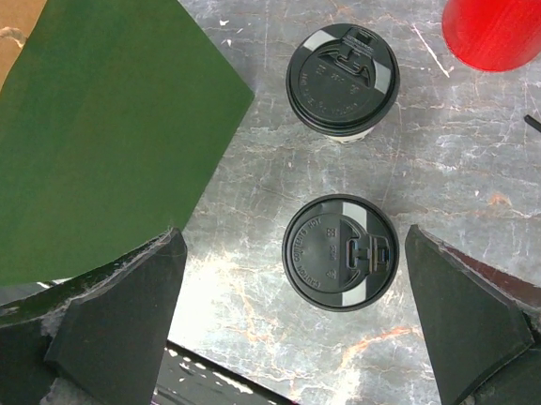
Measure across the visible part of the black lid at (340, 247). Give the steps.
True span ≈ 8.5 cm
Opposite edges: (340, 195), (340, 310)
Span in pixels = 310 - 195 = 115 px
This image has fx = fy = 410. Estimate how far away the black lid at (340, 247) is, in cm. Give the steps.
Depth = focal length × true span / span in pixels = 410 × 8.5 / 115 = 30.3 cm
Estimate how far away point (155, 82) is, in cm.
28.0
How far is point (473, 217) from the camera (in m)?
0.400
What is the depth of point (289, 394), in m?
0.414
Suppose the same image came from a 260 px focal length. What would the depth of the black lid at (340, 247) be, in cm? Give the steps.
Depth = focal length × true span / span in pixels = 260 × 8.5 / 115 = 19.2 cm
